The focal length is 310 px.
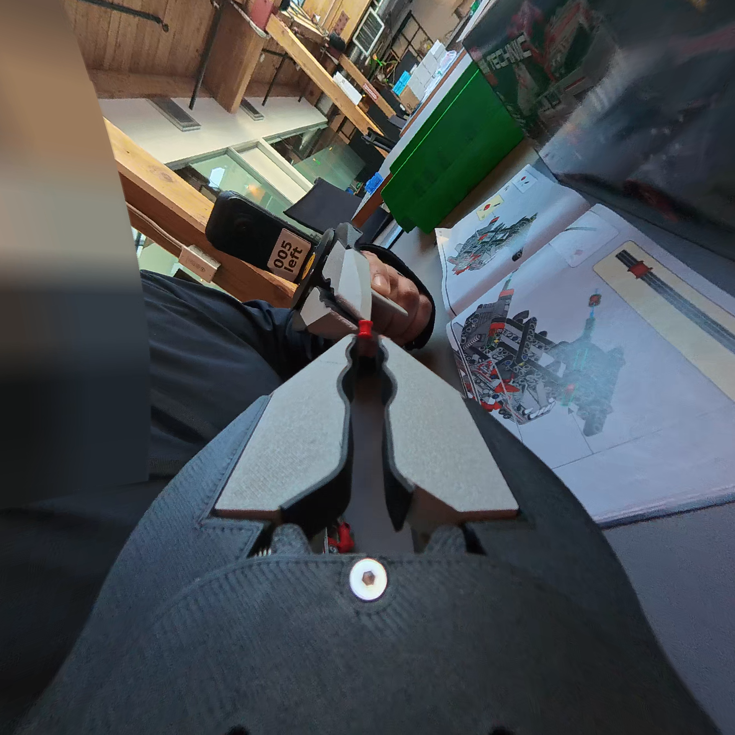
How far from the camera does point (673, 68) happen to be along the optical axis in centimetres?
8.7

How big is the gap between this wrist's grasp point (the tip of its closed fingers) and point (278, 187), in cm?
529.0

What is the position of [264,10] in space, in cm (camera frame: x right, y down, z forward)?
(-132.1, -458.9, 396.4)

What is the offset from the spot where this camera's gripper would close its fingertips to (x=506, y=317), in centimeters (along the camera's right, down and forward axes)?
(9.8, -2.1, 6.3)

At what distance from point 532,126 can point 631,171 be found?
119mm

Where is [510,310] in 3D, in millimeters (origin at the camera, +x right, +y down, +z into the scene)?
(100, -40, 216)

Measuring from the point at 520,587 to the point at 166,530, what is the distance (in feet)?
0.212

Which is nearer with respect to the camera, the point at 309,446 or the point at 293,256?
the point at 309,446

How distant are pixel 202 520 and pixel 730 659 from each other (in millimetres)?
140

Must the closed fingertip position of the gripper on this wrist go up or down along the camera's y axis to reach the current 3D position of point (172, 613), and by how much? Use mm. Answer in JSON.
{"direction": "down", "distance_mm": 50}

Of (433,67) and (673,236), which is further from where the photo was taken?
(433,67)

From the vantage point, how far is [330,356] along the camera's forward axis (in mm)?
115

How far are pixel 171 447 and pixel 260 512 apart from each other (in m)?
0.277

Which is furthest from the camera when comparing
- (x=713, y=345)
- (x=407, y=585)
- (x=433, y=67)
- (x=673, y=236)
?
(x=433, y=67)

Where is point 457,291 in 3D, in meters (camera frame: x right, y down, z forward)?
(0.084, -0.071, 0.290)

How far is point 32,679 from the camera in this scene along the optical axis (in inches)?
7.20

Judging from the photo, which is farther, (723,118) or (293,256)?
(293,256)

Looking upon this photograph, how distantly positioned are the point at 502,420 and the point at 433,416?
0.372ft

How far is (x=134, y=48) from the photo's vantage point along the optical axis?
131.14 inches

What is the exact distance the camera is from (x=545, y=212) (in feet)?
0.812

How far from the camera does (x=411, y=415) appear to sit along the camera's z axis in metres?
0.089

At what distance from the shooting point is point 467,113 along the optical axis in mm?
402

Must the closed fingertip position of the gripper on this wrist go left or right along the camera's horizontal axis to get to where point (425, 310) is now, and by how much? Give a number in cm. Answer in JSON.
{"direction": "right", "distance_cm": 5.0}

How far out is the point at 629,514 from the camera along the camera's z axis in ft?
0.377

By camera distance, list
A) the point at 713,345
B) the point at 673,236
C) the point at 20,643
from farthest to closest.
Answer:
the point at 20,643 → the point at 673,236 → the point at 713,345

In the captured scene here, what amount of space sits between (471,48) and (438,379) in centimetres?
27.8

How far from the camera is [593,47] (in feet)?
0.357
